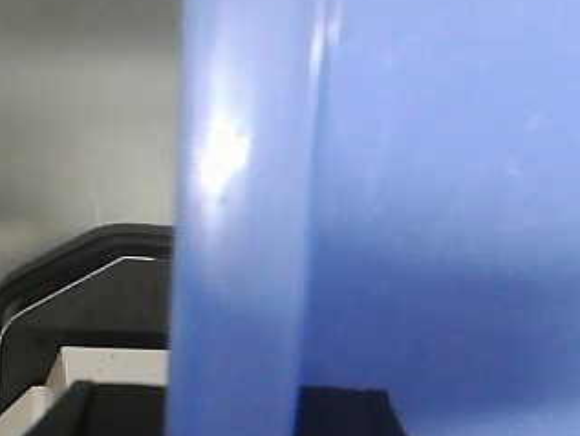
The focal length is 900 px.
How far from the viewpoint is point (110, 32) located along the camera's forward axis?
3.398 ft

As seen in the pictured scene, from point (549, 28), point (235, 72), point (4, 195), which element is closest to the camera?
point (235, 72)

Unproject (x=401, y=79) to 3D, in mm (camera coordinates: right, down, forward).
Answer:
(15, -19, 130)

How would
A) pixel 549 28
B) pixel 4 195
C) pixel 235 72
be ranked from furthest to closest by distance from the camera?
1. pixel 4 195
2. pixel 549 28
3. pixel 235 72

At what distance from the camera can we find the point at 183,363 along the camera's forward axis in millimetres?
87

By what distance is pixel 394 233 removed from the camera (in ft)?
0.441

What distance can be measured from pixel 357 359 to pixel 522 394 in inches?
1.05

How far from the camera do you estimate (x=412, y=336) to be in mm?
139

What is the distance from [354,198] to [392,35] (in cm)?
2.3

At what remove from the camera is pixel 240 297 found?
8.9 centimetres

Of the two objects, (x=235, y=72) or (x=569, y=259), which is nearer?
(x=235, y=72)

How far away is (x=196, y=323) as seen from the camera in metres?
0.088

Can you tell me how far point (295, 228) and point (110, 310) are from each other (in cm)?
101.8

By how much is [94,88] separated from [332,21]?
898 mm

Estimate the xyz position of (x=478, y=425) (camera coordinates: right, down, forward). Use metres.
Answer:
(0.029, 0.033, 0.144)

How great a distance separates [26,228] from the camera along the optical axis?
94.0cm

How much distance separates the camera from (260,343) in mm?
90

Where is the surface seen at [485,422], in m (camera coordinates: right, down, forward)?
(0.030, 0.032, 0.144)

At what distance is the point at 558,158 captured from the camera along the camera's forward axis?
0.133m

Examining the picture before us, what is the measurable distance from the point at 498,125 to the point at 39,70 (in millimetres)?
900
